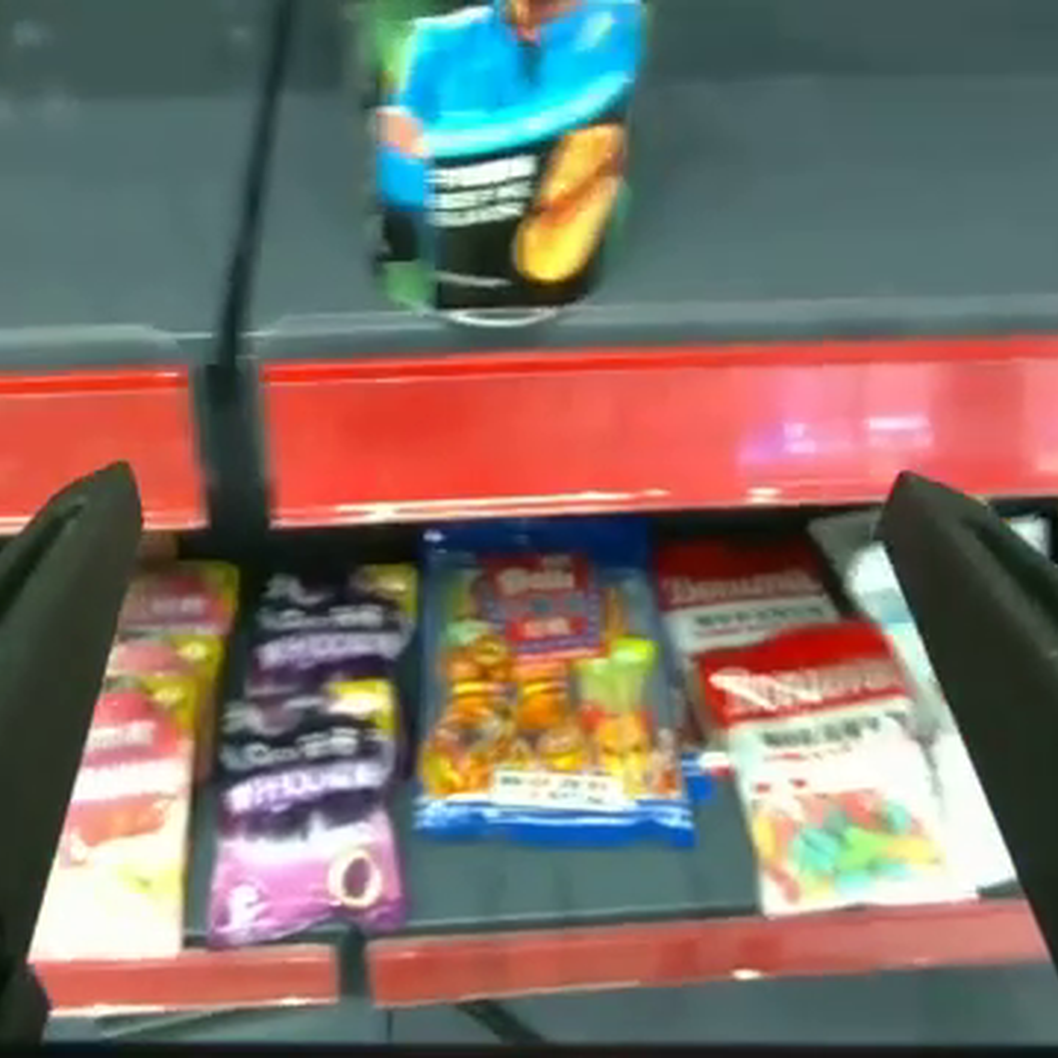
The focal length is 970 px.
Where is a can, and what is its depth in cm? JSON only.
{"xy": [501, 74], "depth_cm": 18.8}
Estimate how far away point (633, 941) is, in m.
0.54
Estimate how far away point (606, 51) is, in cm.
18.6
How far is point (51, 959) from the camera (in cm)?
52.8
